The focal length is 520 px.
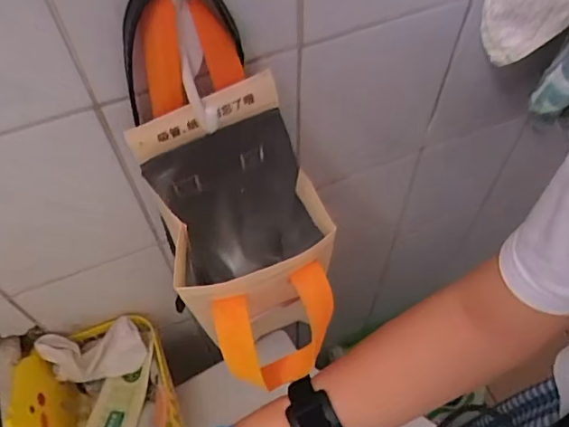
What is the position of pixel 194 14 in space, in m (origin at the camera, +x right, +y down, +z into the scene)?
(-0.054, -0.119, 0.313)

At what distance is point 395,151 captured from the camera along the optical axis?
571mm

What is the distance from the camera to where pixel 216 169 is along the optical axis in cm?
41.9

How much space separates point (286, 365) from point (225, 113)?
22.0cm

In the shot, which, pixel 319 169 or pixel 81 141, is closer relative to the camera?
pixel 81 141

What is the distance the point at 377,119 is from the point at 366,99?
0.124 ft

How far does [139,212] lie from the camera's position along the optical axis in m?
0.48

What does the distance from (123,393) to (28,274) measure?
0.602ft

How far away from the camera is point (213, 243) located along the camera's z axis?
594mm

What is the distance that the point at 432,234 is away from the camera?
0.79 m

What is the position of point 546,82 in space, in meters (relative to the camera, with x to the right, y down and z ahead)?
(0.230, -0.114, 0.457)

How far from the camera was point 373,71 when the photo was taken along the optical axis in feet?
1.48

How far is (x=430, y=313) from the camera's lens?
0.41m

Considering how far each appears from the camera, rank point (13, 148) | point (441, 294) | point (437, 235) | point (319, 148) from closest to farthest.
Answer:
point (13, 148)
point (441, 294)
point (319, 148)
point (437, 235)

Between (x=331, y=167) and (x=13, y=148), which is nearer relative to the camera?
(x=13, y=148)

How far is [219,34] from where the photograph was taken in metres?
0.33

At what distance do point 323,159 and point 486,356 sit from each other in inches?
9.62

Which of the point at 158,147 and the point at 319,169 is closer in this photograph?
the point at 158,147

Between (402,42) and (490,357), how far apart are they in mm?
260

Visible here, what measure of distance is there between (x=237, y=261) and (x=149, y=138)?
0.29m

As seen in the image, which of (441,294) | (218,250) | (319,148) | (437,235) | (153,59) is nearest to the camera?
(153,59)

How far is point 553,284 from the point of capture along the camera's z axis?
1.120ft

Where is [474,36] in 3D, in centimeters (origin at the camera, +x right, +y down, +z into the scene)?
(16.6, -15.4, 45.6)
